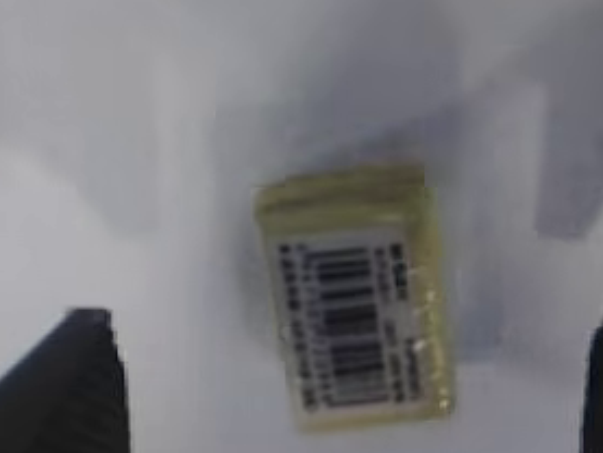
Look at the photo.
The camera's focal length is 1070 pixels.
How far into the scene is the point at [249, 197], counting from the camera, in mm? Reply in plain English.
The distance between the lens and the point at [249, 197] is 146 mm.
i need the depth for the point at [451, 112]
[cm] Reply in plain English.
The point at [451, 112] is at a depth of 13.8 cm.
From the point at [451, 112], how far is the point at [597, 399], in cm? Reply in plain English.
The estimated distance from the point at [597, 399] to the point at [451, 112] is 4.3 cm.
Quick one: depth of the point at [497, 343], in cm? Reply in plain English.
The point at [497, 343] sits 15.2 cm from the camera.
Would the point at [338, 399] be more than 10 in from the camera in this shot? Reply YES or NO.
NO
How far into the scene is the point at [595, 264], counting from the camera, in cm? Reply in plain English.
The point at [595, 264] lies at roughly 14.6 cm from the camera.
